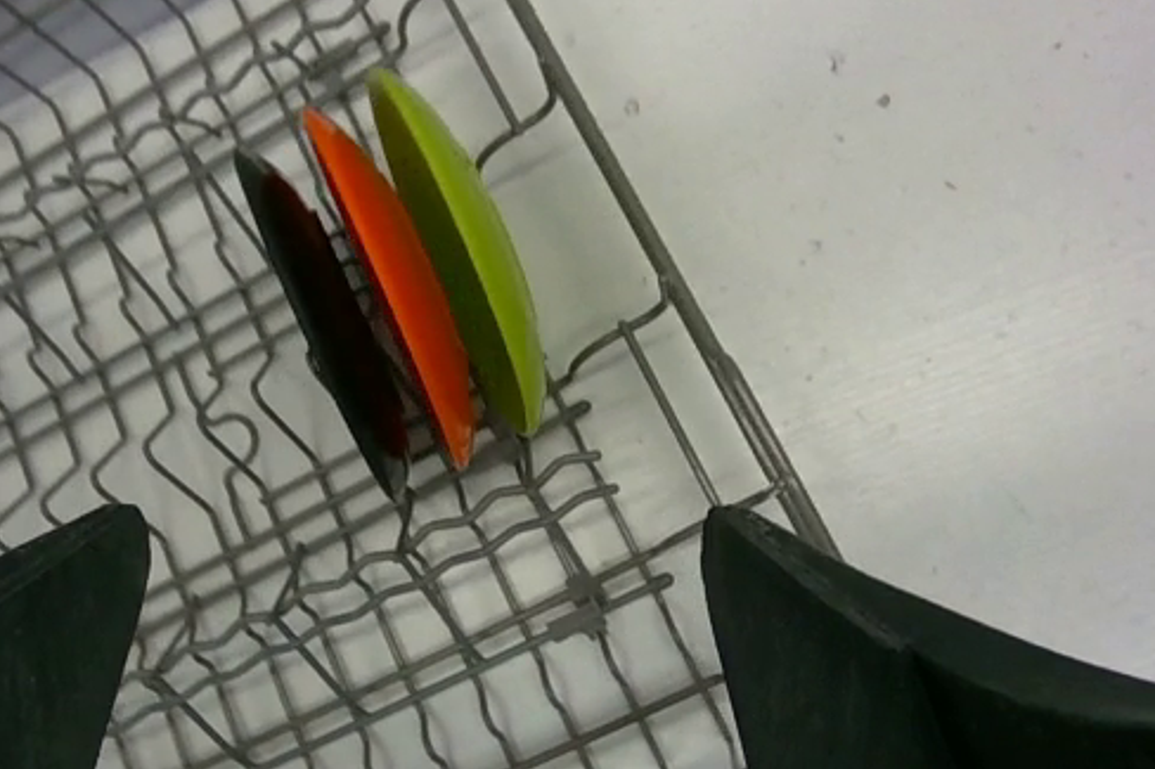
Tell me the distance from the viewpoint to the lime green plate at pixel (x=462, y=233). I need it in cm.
28.5 cm
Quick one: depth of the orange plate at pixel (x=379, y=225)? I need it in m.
0.288 m
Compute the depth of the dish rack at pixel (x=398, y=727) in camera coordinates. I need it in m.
0.406 m
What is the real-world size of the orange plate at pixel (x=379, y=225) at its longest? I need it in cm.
11.3 cm
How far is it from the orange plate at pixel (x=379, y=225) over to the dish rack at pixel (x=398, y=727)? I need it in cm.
22.8 cm
